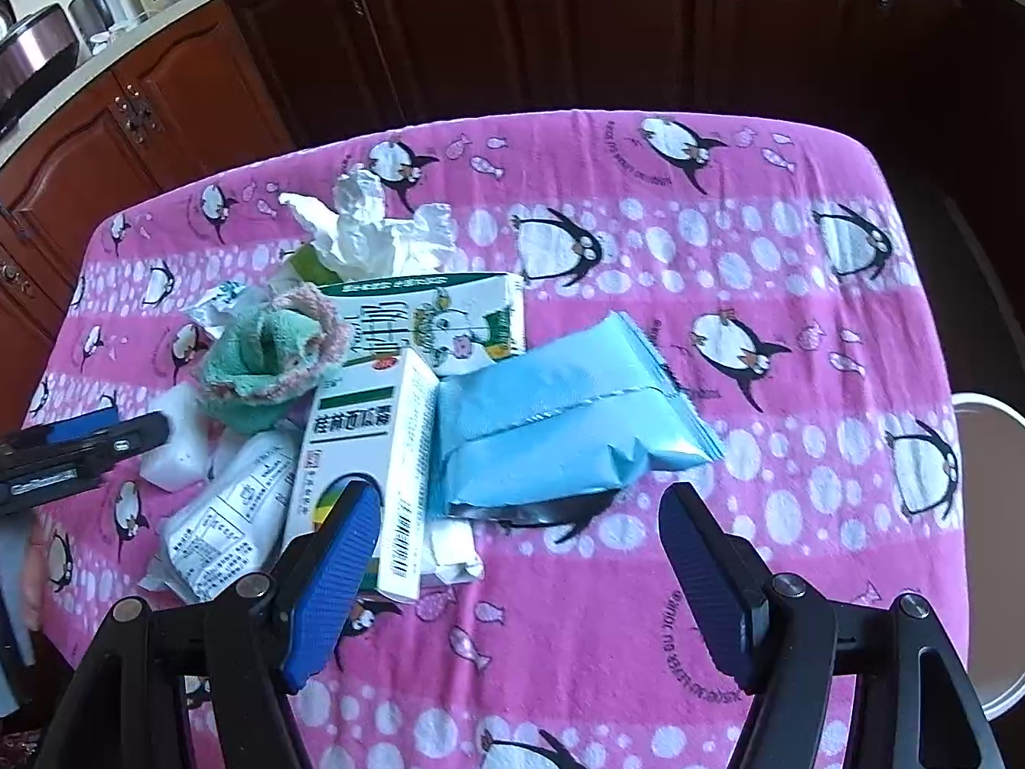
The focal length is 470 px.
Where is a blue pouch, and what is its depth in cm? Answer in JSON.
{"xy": [582, 415], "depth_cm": 17.6}
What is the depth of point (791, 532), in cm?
17.3
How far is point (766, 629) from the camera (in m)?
0.06
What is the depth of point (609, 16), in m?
0.82
